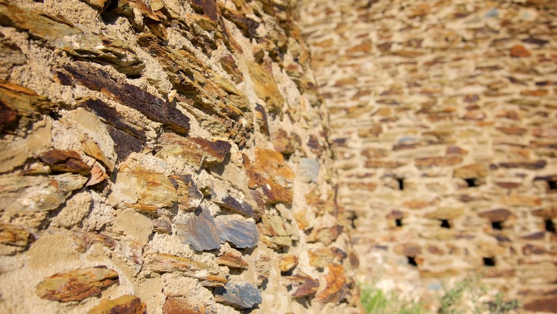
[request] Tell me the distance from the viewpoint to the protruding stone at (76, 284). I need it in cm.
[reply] About 92.1 cm.
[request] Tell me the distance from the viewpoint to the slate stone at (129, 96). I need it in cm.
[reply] About 112.9 cm.
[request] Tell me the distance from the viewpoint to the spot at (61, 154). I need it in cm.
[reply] About 95.3 cm.
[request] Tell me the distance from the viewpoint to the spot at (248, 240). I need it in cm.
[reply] About 133.4 cm.
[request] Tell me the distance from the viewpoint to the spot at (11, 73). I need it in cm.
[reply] About 91.0 cm.
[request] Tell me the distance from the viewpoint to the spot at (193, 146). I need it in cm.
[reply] About 126.0 cm.
